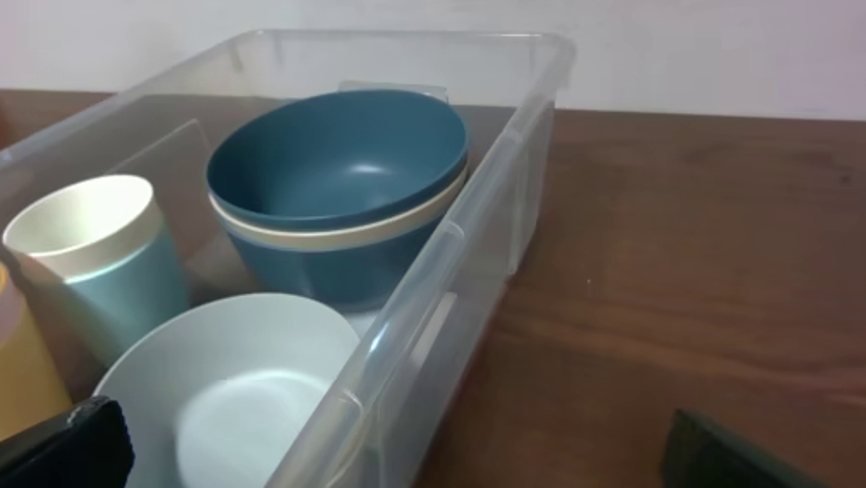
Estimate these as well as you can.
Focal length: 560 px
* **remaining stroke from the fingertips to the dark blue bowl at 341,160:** 34.6 centimetres
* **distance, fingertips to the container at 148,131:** 35.6 centimetres
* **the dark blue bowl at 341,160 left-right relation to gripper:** left
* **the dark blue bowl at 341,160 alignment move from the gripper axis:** left: 3.8 centimetres, then down: 4.7 centimetres
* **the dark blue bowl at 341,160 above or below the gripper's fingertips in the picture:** above
